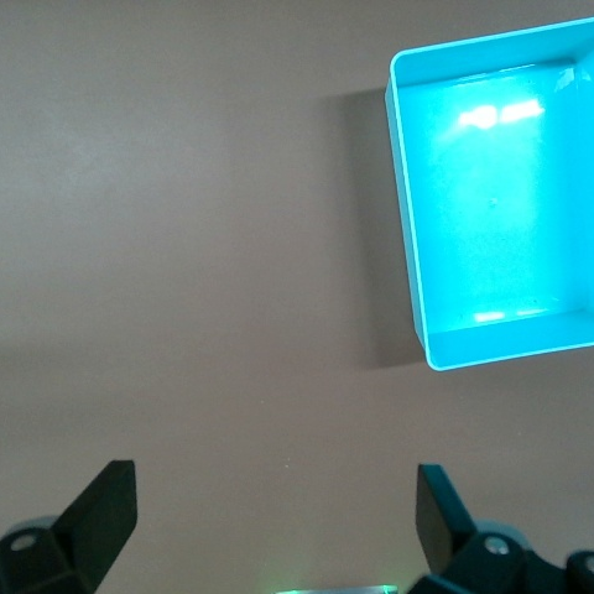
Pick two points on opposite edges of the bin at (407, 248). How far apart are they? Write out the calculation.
Actual size ≈ 32.6 cm
Opposite edges: (511, 32), (552, 351)
Apparent size = √((552 − 511)² + (351 − 32)²) = 322 px
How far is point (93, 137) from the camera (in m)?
0.565
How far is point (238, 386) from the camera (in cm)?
62.2
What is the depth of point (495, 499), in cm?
65.4
